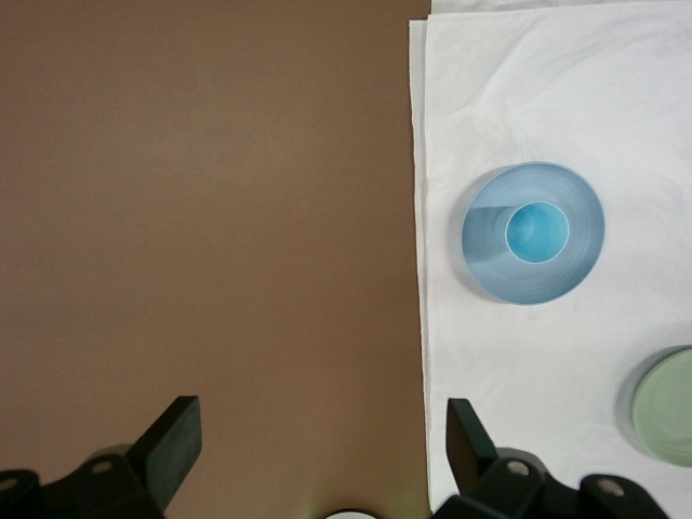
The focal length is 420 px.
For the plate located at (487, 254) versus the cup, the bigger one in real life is the plate.
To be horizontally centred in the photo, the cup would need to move left.
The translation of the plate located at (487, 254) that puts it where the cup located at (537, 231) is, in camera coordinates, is 2.4 inches to the right, 1.2 inches up and 1.1 inches back.
